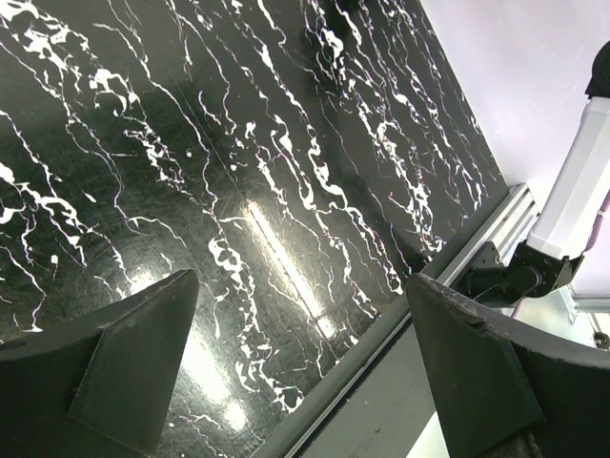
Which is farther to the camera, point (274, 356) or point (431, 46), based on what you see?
point (431, 46)

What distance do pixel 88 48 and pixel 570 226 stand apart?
1.867 feet

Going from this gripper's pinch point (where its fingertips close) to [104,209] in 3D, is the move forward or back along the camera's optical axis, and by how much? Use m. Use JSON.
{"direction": "forward", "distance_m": 0.180}

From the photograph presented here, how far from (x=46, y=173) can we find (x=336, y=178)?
0.314 m

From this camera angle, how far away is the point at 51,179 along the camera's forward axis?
0.311m

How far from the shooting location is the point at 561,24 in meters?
0.596

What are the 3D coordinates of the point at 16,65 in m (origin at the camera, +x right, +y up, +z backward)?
(-0.244, 0.141, -0.310)

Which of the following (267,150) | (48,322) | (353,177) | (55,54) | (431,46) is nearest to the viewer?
(48,322)

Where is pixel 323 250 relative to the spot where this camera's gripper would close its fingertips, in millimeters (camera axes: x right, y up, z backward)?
(23, -3, -307)

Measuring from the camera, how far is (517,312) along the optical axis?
2.205 ft

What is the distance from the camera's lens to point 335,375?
440 mm

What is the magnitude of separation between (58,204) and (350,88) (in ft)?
1.285

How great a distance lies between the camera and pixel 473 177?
66.5 cm

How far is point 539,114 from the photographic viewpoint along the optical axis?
685mm

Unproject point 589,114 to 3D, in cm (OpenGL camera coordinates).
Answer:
(33.3, 13.9, -43.2)

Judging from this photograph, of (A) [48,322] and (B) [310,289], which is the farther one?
(B) [310,289]

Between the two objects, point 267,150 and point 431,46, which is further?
point 431,46

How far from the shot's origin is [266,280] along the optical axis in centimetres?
40.7

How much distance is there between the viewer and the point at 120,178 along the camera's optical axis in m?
0.340

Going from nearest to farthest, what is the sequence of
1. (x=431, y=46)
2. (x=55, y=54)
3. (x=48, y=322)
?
(x=48, y=322), (x=55, y=54), (x=431, y=46)

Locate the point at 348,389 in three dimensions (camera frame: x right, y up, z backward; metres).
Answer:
(0.051, -0.190, -0.448)

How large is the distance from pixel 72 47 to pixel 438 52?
0.585m

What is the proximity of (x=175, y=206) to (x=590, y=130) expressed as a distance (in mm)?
478

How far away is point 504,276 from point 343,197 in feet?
0.856

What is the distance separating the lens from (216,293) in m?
0.374

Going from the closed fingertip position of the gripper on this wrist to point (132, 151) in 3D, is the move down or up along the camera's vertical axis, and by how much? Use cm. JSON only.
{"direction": "up", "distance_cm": 9.6}

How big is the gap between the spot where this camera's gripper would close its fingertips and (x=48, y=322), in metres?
0.256
